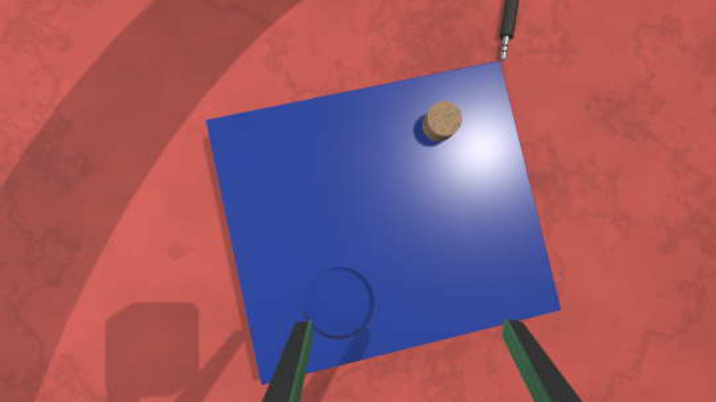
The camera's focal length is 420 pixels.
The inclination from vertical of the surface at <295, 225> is 90 deg.
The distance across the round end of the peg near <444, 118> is 17 mm.
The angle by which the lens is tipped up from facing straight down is 4 deg.
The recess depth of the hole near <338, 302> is 6 mm.
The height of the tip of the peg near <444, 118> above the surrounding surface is 14 mm.
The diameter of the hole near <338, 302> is 36 mm.
